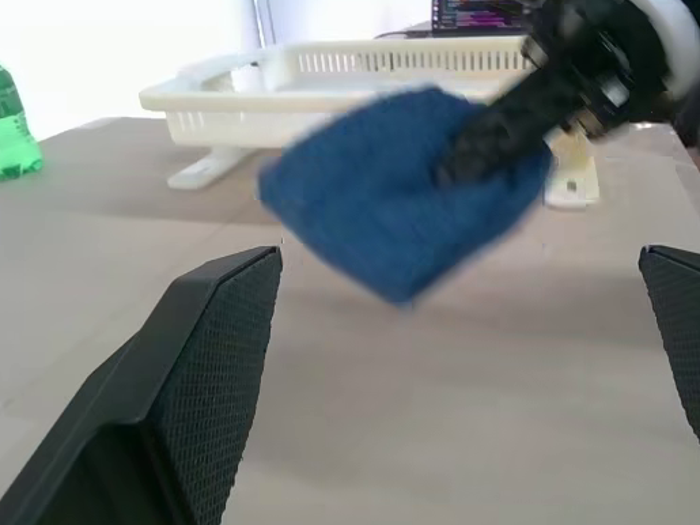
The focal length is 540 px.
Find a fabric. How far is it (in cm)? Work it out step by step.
Location: (355, 193)
Endpoints: (358, 110), (465, 257)
Span in the image = sqrt((465 - 358)**2 + (257 - 110)**2) = 182 px
Physical span ~ 7.1 cm
Depth = focal length * physical span / span in the image = 540 * 7.1 / 182 = 21.1 cm
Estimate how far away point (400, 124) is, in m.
0.209
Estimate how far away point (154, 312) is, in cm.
7.1
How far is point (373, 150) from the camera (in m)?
0.204
